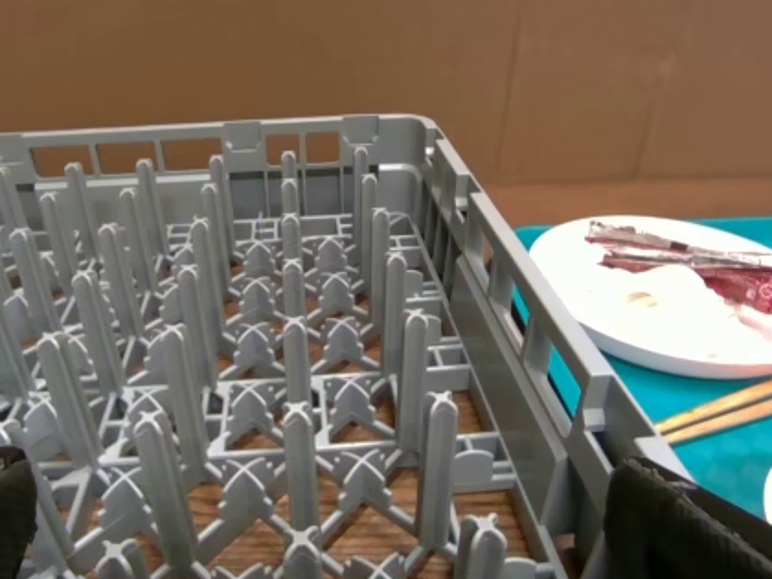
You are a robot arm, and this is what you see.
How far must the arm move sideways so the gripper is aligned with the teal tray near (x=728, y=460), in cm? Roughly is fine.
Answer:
Right: 20 centimetres
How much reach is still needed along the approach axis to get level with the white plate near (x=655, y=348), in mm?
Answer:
About 217 millimetres
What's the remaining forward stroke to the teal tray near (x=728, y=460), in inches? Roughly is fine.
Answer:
About 6 inches
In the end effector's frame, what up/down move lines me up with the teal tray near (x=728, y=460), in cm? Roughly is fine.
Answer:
Down: 14 centimetres
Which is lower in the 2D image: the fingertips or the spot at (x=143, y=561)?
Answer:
The spot at (x=143, y=561)
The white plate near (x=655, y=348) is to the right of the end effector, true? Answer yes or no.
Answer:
Yes
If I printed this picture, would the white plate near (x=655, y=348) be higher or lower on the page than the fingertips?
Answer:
Higher
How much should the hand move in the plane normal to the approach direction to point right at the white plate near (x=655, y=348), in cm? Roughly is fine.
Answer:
Right: 19 centimetres / down: 12 centimetres
